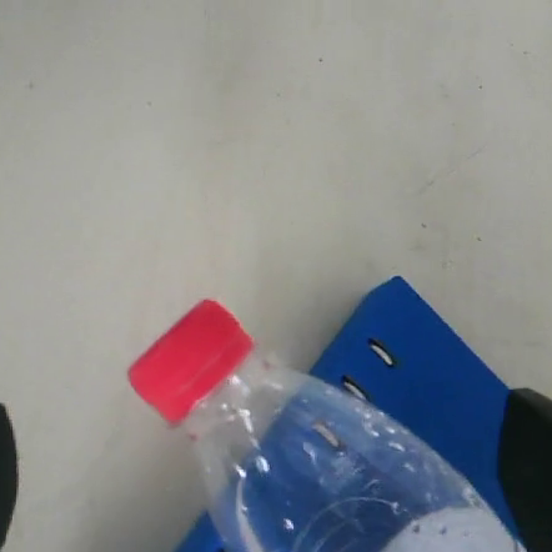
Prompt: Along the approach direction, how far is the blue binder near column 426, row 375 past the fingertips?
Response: 103 mm

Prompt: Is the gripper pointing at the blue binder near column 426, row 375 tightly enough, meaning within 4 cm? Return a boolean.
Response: False

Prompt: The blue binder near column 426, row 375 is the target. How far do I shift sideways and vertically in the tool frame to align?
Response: Right 64 mm and down 46 mm

